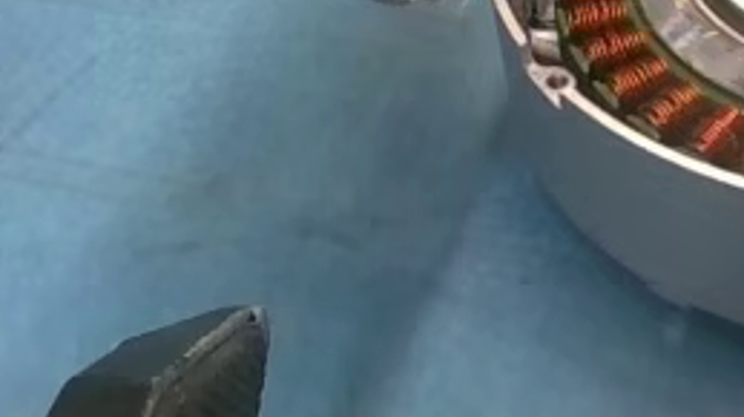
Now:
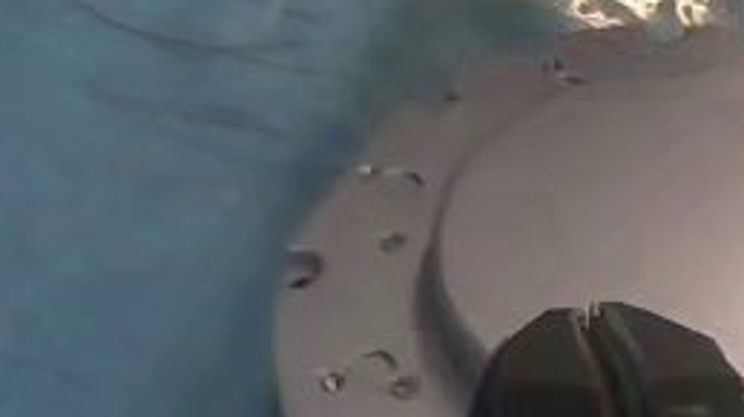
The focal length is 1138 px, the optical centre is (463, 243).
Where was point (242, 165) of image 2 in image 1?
out of view
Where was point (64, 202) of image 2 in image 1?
out of view
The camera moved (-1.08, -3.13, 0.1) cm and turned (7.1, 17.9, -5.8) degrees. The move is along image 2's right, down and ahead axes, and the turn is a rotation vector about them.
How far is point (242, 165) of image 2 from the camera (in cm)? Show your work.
Same point in image 1: out of view, so can't triangulate
Depth by eye ≈ 20.5 cm
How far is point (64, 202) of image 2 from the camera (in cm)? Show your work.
Same point in image 1: out of view, so can't triangulate
Depth by eye ≈ 19.2 cm
